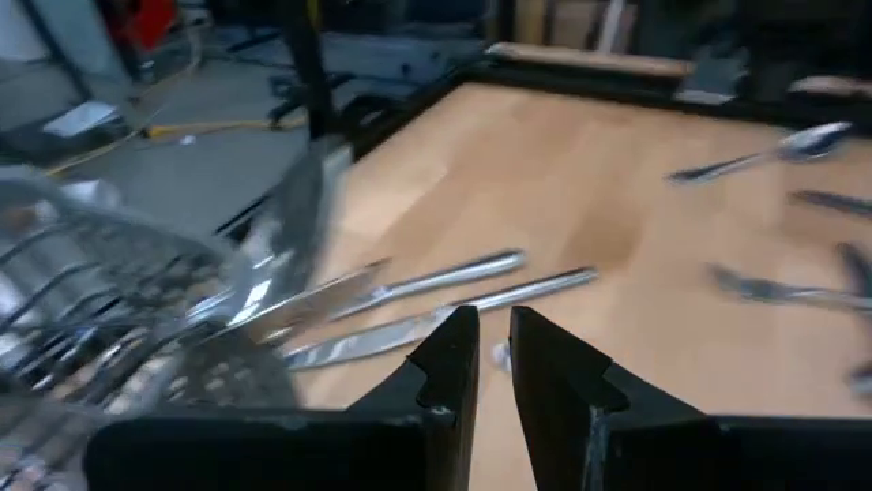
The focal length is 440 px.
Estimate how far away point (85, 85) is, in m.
2.82
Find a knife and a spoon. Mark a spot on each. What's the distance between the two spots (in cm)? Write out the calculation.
Knife: pixel (504, 261), depth ≈ 33.8 cm
Spoon: pixel (812, 142), depth ≈ 42.4 cm
Difference in the image plane ≈ 33.2 cm
Depth difference = 42.4 − 33.8 = 8.6 cm
Total distance = √(difference in the image plane² + depth difference²) = √(33.2² + 8.6²) = 34.3 cm
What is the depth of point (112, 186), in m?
2.23
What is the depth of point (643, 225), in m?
0.36
